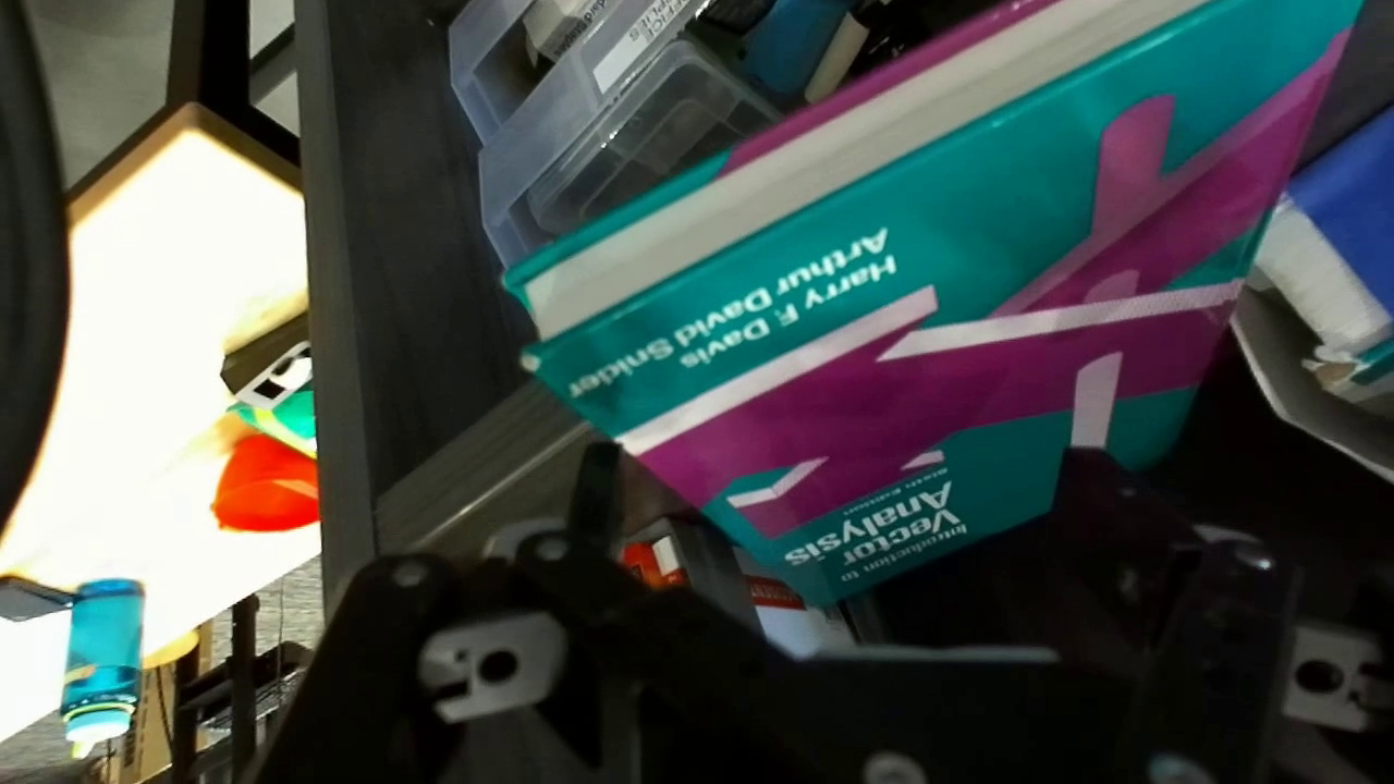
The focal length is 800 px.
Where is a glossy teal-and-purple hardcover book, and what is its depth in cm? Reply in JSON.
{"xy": [926, 272], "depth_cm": 15.9}
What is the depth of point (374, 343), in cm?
28.8
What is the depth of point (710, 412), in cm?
17.9
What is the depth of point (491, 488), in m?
0.227
